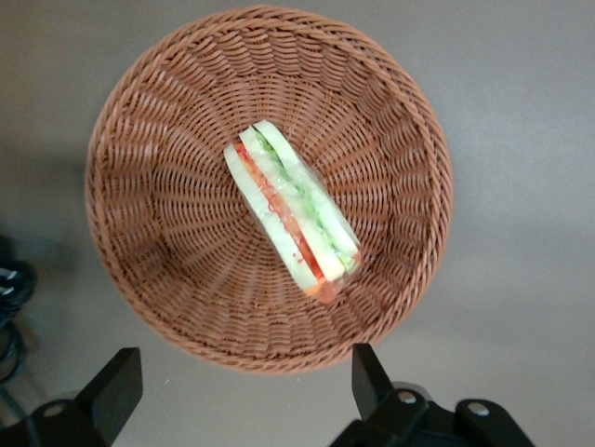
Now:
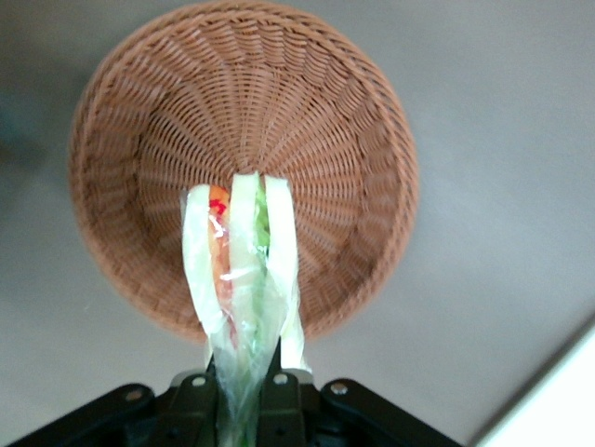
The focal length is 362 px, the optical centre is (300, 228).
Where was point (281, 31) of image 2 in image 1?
[238, 35]
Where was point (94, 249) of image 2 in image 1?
[151, 318]
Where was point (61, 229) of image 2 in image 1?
[117, 314]
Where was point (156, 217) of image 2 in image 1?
[197, 266]
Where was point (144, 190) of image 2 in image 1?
[176, 245]
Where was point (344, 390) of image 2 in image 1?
on the gripper
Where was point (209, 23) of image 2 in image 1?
[170, 60]
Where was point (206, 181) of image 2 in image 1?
[230, 210]
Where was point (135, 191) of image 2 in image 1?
[167, 249]
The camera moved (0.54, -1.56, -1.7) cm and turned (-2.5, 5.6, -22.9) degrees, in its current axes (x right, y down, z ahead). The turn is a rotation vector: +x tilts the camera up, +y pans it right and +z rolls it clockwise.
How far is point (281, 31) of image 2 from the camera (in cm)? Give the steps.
In image 1: (238, 35)
Lens distortion: small
With the camera's turn undone = (238, 35) rotated by (2.5, -5.6, 22.9) degrees = (287, -4)
Parallax in y = -4 - 31 = -35 px
Pixels from centre = -4 - 228 = -232 px
Depth = (focal length × move down - pixels from centre × move ahead) / parallax = (362 × (-1.56) - (-232) × (-1.7)) / (-35) = (-564.72 - 394.4) / (-35) = -959.12 / (-35) = 27.4 cm
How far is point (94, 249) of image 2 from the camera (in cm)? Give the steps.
In image 1: (151, 318)
Lens distortion: small
With the camera's turn undone = (151, 318) rotated by (2.5, -5.6, 22.9) degrees = (88, 231)
Parallax in y = 231 - 249 = -18 px
Pixels from centre = 231 - 228 = 3 px
Depth = (focal length × move down - pixels from centre × move ahead) / parallax = (362 × (-1.56) - 3 × (-1.7)) / (-18) = (-564.72 - (-5.1)) / (-18) = -559.62 / (-18) = 31.1 cm
